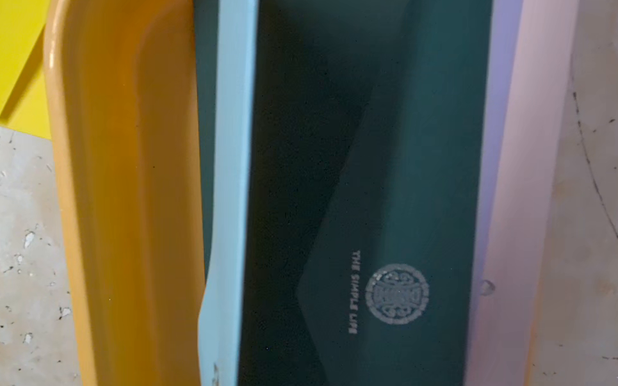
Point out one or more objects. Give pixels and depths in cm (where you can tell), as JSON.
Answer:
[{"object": "lilac envelope", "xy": [513, 95], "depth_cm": 14.8}, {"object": "shallow yellow-orange plastic storage box", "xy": [114, 162]}, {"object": "light blue paper envelope", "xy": [237, 95]}, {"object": "dark green paper envelope", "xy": [373, 162], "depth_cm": 15.2}, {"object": "pink envelope", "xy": [558, 95], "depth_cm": 15.0}]

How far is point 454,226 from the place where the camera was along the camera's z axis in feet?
0.507

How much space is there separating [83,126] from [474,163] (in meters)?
0.128

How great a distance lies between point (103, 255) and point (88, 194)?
0.079ft

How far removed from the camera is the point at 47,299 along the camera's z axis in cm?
19.5

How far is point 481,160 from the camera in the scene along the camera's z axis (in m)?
0.151

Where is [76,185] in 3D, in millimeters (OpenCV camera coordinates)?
(-76, -2, 129)

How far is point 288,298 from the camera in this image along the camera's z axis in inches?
6.67

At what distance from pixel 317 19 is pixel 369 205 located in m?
0.063

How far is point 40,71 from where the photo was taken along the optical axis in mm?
175

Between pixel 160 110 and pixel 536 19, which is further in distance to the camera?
pixel 160 110

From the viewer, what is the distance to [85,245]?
0.440 ft

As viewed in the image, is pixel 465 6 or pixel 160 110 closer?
pixel 465 6

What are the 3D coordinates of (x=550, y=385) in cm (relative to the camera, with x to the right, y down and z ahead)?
(13.2, 10.2, 27.6)

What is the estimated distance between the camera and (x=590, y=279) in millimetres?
268

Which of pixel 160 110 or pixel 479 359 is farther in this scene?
pixel 160 110

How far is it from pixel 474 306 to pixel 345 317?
43mm

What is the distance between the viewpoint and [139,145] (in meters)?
0.183
